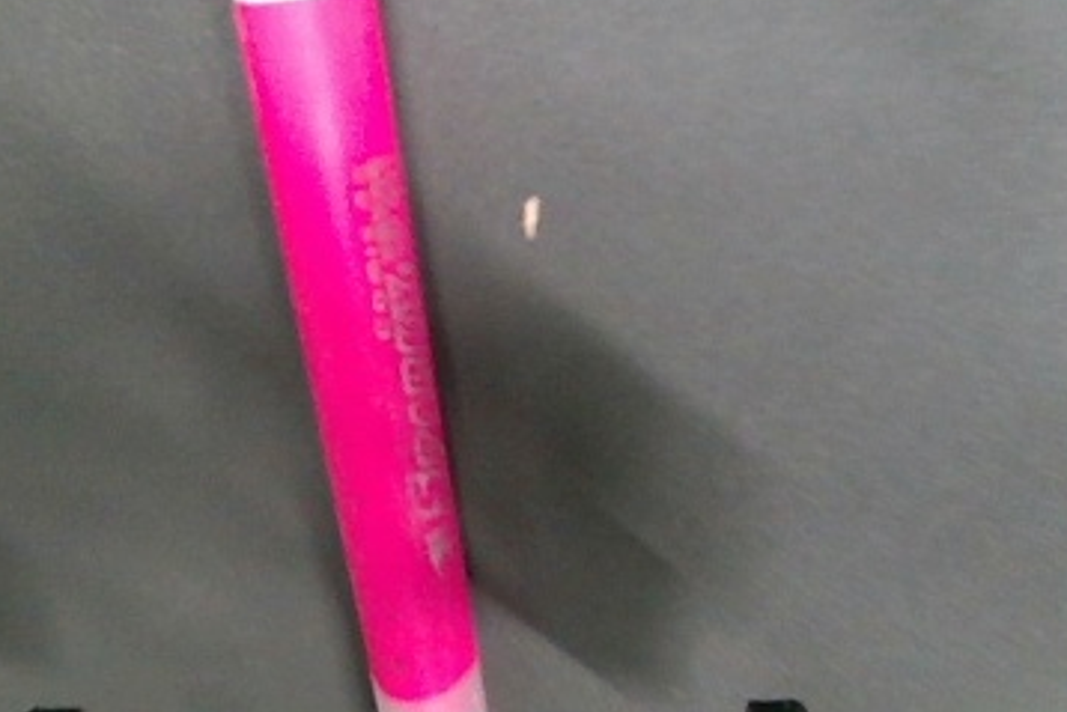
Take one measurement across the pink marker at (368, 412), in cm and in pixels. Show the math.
Real span ~ 1.4 cm
Opposite edges: (321, 420), (435, 401)
Span in pixels = sqrt((435 - 321)**2 + (420 - 401)**2) = 116 px
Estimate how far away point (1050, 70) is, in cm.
12.9
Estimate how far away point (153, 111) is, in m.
0.14
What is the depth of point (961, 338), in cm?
14.2
